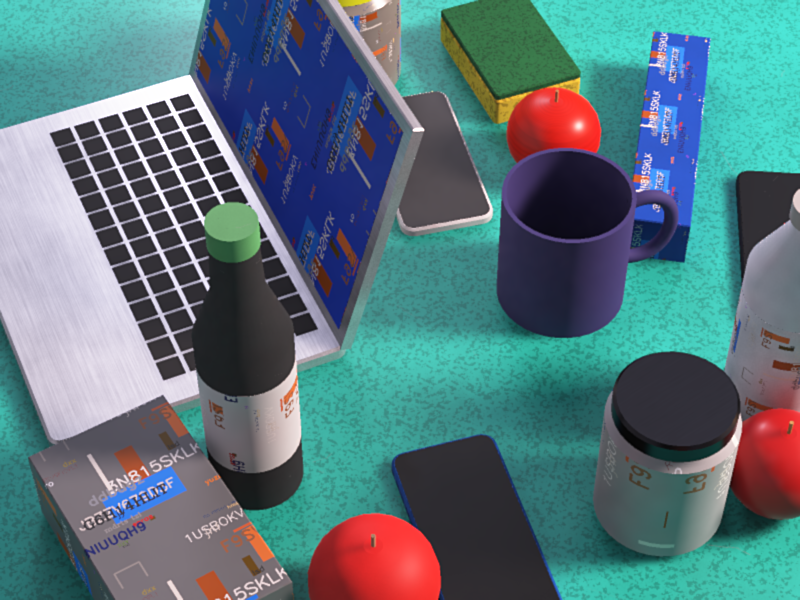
- line length the point at x=154, y=127 to the jar located at x=667, y=453: 0.52 meters
- the box located at x=670, y=136 depth from viewpoint: 1.31 meters
- more distant of the sponge located at x=506, y=52 / the jar located at x=667, y=453: the sponge
- nearer of the point at x=277, y=175 and the point at x=783, y=444: the point at x=783, y=444
- dist the sponge located at x=506, y=52 to the box located at x=670, y=136: 0.15 meters
- the mug located at x=567, y=270 depth from viewpoint: 1.18 meters
- range to the point at x=46, y=570: 1.10 meters
